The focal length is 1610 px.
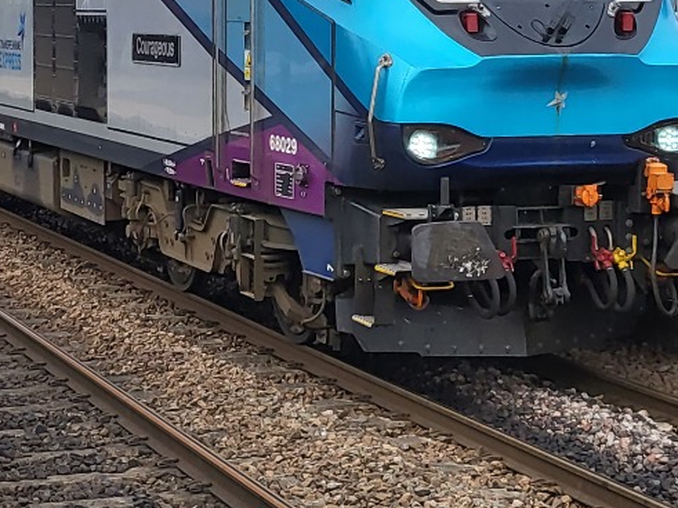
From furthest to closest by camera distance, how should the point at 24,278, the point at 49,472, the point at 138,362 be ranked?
the point at 24,278 > the point at 138,362 > the point at 49,472

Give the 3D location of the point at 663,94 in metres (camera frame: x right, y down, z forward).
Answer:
(1.76, -0.87, 8.91)

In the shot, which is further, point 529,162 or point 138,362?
point 138,362

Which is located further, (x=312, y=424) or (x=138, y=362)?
(x=138, y=362)

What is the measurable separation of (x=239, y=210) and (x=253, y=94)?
3.06 ft

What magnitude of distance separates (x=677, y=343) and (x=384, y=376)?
2.02 metres

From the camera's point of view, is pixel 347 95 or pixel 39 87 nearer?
pixel 347 95

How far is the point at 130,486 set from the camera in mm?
7630

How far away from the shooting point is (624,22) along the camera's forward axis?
29.0 feet

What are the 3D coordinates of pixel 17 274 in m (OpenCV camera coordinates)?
(-2.68, 0.17, 13.34)

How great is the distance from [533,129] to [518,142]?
11 cm

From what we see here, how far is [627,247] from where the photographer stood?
898cm

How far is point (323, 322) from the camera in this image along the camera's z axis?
955 cm

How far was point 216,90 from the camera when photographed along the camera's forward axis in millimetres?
9926

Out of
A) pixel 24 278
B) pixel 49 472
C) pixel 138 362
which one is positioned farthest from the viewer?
pixel 24 278

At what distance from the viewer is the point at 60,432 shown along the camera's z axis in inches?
337

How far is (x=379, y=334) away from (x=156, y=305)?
3.21m

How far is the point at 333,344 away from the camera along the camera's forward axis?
9575 mm

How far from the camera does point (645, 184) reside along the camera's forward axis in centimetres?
895

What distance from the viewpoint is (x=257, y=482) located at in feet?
25.0

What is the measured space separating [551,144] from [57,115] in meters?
5.77

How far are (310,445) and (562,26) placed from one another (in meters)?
2.57

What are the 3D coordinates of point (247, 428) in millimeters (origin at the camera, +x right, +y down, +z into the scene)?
(-489, 931, 8699)
